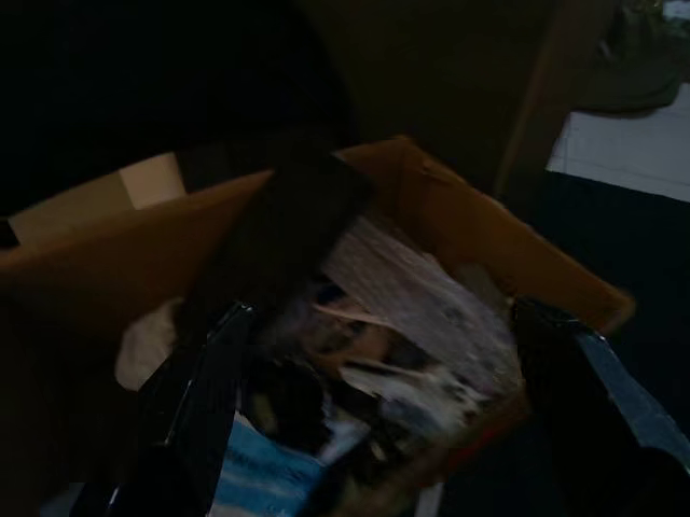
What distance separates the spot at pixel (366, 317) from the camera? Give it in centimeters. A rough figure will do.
36 centimeters
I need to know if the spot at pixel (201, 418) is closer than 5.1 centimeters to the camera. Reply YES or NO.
NO
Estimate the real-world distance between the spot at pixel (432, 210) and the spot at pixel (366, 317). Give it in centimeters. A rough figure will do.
17 centimeters
